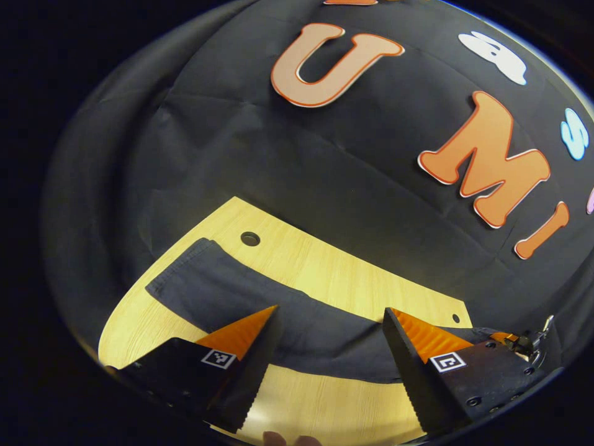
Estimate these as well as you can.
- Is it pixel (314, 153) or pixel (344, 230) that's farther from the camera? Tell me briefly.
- Looks like pixel (344, 230).
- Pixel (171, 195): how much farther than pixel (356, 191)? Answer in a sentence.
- Pixel (171, 195) is 0.122 metres farther back.
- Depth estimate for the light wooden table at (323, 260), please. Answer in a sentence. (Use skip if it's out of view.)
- It's 0.636 metres away.
